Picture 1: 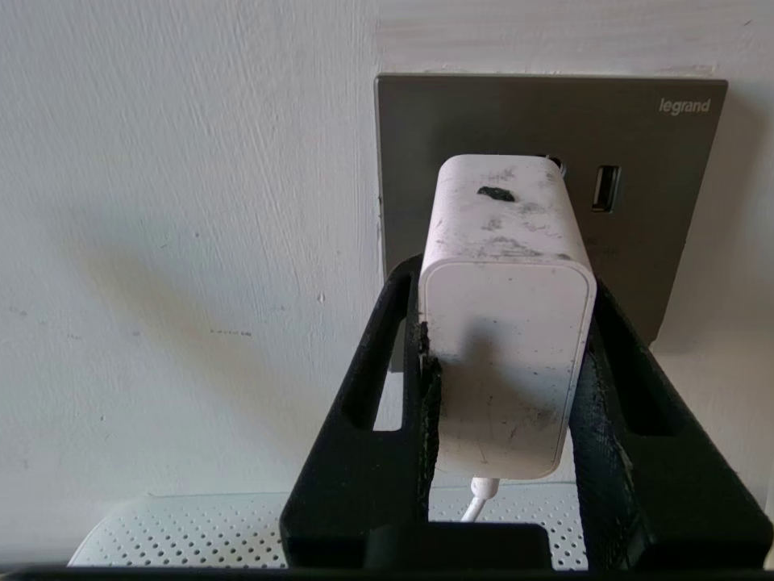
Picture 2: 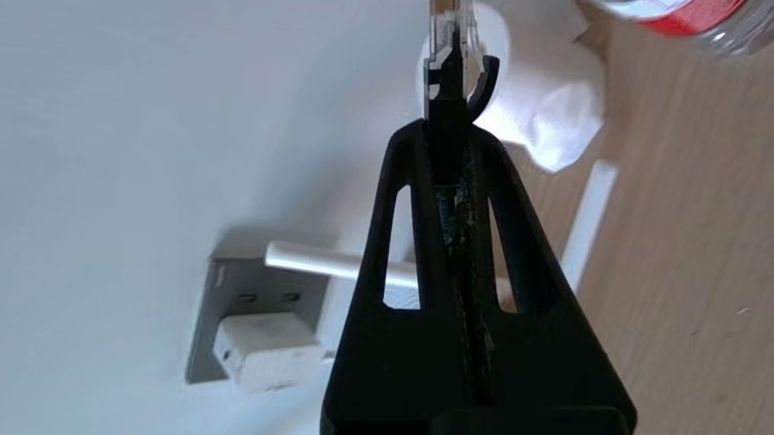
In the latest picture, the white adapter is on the left.
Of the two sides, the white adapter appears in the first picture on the right.
